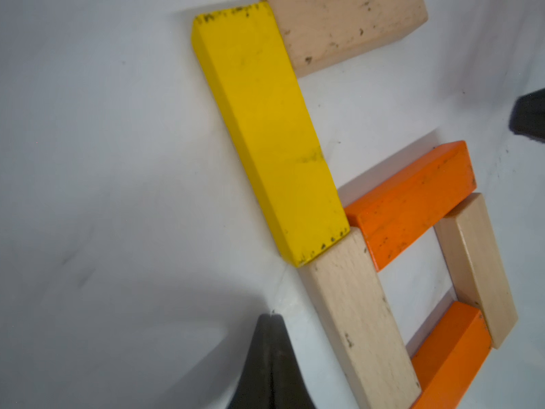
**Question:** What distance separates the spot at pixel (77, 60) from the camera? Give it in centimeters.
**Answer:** 7.0 cm

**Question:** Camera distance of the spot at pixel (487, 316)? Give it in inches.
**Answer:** 5.5 in

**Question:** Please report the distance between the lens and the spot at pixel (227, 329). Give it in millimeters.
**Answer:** 92 mm

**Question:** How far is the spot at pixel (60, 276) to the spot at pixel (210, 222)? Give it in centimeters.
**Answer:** 4.7 cm

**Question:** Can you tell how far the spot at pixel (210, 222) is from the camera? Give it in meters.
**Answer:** 0.088 m

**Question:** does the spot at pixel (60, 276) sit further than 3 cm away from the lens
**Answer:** yes

